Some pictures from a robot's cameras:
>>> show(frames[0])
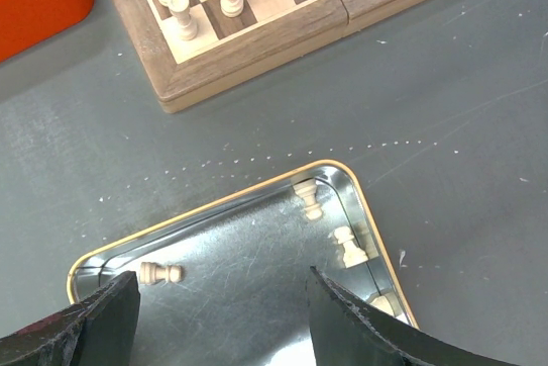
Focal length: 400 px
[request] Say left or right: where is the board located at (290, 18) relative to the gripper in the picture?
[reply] Right.
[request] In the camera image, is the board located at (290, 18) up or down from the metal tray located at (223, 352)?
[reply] Up.
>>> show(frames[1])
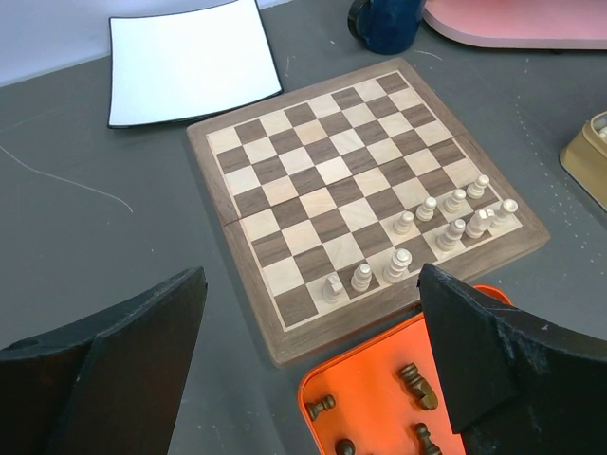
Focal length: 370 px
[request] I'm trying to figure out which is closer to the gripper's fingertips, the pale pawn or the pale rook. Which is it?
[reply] The pale rook.
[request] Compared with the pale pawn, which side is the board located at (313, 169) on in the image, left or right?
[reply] Left.
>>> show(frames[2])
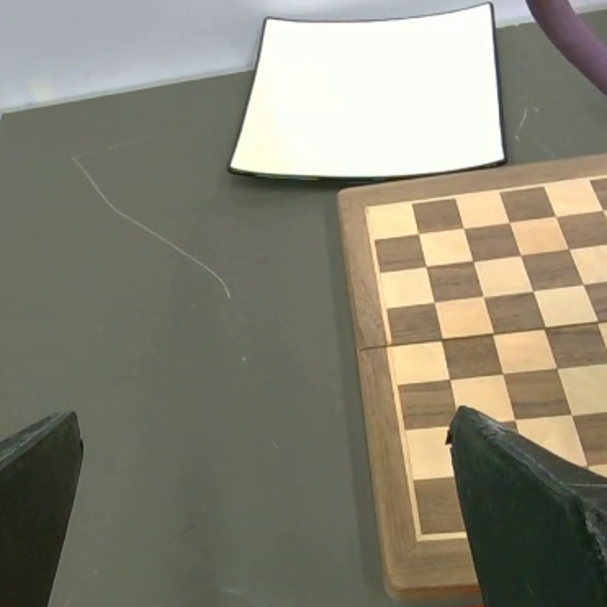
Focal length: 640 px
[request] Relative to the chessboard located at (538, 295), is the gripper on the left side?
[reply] Yes.
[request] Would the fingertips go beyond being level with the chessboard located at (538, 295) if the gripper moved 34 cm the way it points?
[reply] Yes.
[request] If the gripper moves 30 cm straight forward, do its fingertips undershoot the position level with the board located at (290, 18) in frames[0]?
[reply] No.
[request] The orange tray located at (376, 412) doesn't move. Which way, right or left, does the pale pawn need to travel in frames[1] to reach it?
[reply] Left.
